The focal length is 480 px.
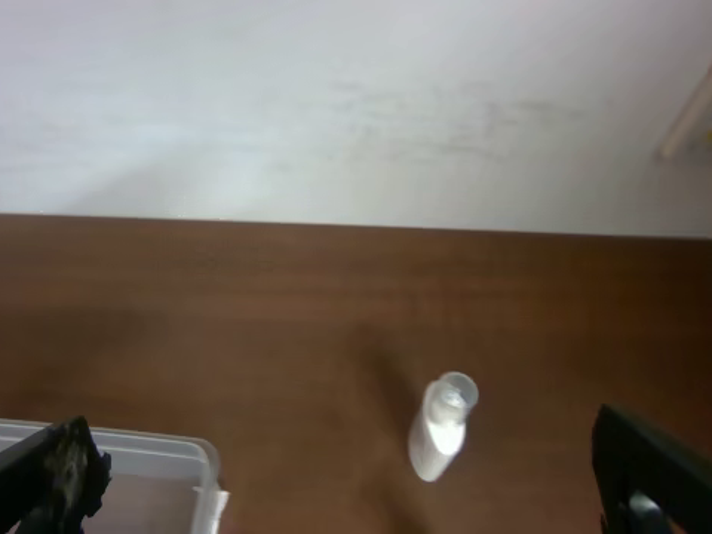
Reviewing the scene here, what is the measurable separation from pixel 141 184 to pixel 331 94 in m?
0.282

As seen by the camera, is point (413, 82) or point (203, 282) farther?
point (203, 282)

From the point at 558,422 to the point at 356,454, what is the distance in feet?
0.688

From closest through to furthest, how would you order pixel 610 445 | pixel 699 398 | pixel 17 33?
pixel 610 445 → pixel 17 33 → pixel 699 398

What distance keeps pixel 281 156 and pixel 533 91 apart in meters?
0.282

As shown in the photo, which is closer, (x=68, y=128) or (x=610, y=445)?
(x=610, y=445)

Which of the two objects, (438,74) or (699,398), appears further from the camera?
(699,398)

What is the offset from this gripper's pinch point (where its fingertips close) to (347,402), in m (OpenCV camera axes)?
(-0.002, 0.106, 0.407)

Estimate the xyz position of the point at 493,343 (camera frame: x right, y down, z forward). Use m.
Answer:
(0.154, 0.086, 0.556)

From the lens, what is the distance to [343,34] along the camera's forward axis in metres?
0.453

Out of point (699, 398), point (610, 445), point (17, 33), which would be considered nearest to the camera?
point (610, 445)

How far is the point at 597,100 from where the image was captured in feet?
1.657

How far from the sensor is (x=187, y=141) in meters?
0.554

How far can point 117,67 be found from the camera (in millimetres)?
482

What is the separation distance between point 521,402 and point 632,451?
464mm

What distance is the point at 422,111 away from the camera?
1.701 feet

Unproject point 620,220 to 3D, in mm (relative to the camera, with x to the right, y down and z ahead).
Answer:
(341, -61, 643)

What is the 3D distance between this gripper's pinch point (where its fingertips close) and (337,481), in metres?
0.396

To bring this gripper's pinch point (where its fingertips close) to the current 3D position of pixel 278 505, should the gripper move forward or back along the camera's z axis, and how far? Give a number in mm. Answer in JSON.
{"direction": "forward", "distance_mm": 342}

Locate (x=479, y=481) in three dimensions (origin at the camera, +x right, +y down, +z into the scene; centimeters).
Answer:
(11.6, 20.2, 46.2)

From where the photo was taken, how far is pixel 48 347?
515 mm

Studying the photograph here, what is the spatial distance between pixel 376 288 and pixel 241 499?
0.908 feet

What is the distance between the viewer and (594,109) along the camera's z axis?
51.3cm

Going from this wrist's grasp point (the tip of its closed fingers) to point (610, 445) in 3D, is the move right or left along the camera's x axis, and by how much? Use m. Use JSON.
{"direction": "right", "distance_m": 0.052}

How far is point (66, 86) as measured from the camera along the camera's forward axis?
49.9 cm

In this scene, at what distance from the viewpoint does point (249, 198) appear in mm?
623

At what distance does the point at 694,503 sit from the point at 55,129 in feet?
2.127
